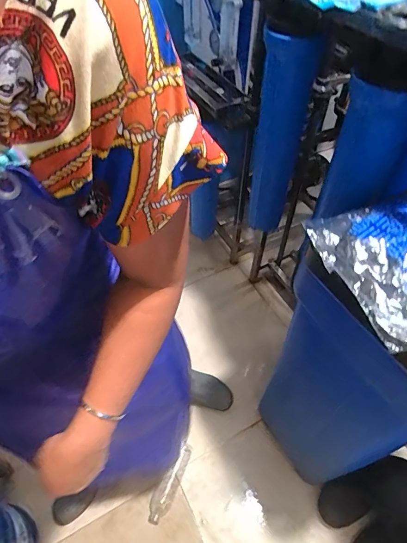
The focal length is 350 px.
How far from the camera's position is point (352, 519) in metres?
0.981

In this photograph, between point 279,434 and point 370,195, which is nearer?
point 370,195

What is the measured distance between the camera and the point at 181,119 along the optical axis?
0.753 feet

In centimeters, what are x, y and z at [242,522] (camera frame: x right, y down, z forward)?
(11.2, 72.3, 101.6)

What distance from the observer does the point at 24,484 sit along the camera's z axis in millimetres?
1007

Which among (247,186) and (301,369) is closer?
(301,369)

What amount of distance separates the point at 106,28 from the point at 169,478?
3.774 feet

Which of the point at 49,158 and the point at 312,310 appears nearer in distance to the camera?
the point at 49,158

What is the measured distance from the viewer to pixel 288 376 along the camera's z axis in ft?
3.121

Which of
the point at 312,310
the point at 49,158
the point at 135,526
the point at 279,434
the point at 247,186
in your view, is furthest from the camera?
the point at 247,186

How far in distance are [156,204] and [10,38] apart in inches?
5.14

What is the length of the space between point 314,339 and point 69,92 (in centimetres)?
65.8

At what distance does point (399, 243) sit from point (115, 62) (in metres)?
0.525

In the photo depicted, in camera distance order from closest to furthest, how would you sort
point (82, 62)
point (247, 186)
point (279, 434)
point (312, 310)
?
point (82, 62) < point (312, 310) < point (279, 434) < point (247, 186)

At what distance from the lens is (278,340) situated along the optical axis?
4.671 feet

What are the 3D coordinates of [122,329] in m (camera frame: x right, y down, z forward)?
(-0.088, 0.063, 0.383)

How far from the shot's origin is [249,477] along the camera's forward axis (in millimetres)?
1099

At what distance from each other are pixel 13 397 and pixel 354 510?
961 millimetres

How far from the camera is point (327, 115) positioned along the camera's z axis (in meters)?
1.613

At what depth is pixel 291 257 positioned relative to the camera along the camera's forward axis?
5.078 feet

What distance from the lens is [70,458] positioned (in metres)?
0.404

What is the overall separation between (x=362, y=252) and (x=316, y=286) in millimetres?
109

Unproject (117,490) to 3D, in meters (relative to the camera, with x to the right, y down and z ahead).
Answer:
(-0.252, 0.639, 1.032)
